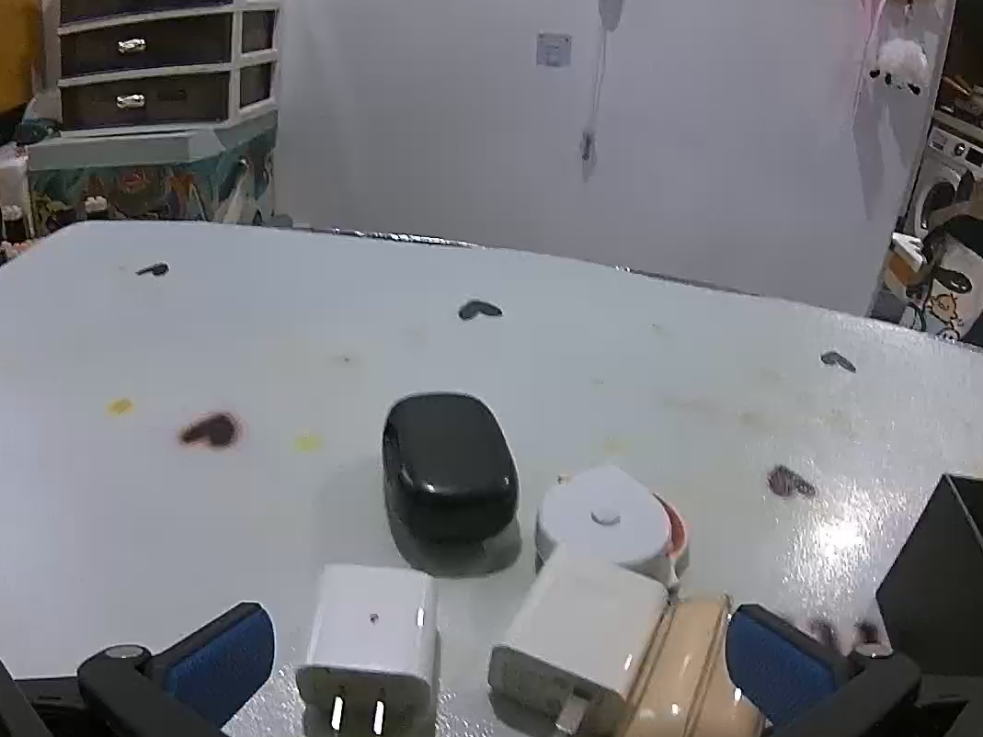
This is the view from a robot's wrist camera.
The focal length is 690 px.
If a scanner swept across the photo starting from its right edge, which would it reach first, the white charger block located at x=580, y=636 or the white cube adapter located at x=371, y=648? The white charger block.
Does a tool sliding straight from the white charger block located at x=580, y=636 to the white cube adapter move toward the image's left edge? Yes.
